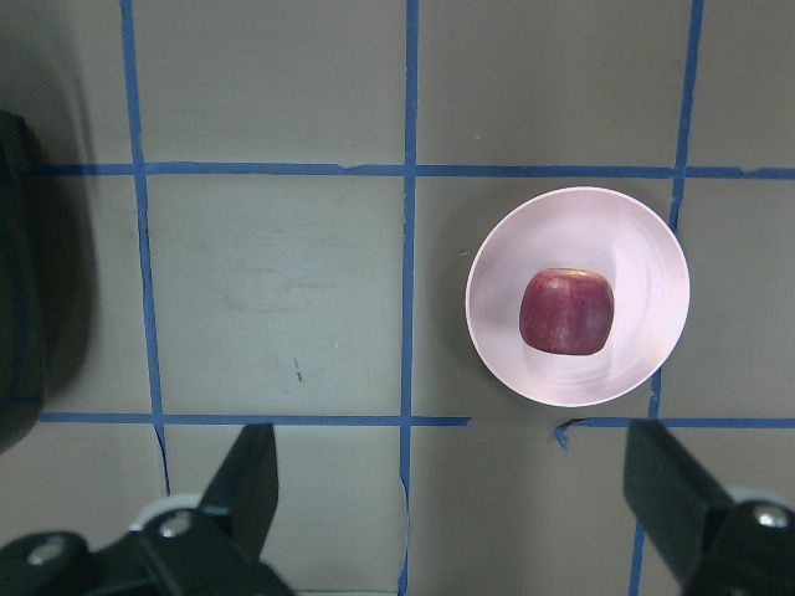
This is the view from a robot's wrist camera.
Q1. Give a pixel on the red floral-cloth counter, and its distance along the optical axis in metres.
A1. I'd need a view that shows the red floral-cloth counter, and this one doesn't.

Q2. Give me the side offset to the apple at x=567, y=311, measured from the fingertips.
A2. About 0.107 m to the right, I think.

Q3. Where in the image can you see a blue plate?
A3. I can't find the blue plate in this picture.

Q4. Relative to the gripper, where exactly is the plate at x=626, y=242: left/right, above/below, ahead/behind?
A4. 0.172 m to the right, 0.012 m up and 0.364 m forward.

